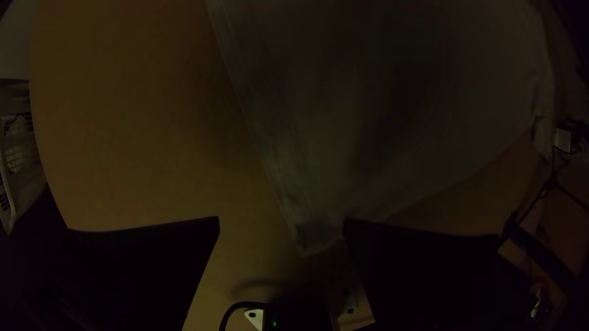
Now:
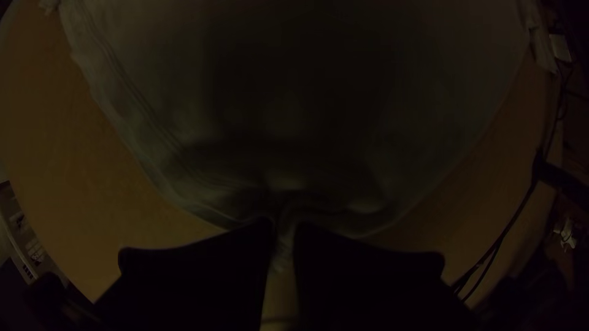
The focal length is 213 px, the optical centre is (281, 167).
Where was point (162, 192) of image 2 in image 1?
[246, 123]
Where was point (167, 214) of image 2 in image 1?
[236, 145]
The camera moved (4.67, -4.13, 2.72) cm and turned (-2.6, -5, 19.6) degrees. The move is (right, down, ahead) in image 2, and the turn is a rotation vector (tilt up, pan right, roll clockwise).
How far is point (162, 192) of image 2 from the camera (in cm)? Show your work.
Same point in image 1: (246, 123)
Lens distortion: too large to triangulate
Depth by eye ≈ 10.6 cm
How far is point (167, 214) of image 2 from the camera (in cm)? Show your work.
Same point in image 1: (236, 145)
Lens distortion: too large to triangulate
Depth by eye ≈ 11.3 cm
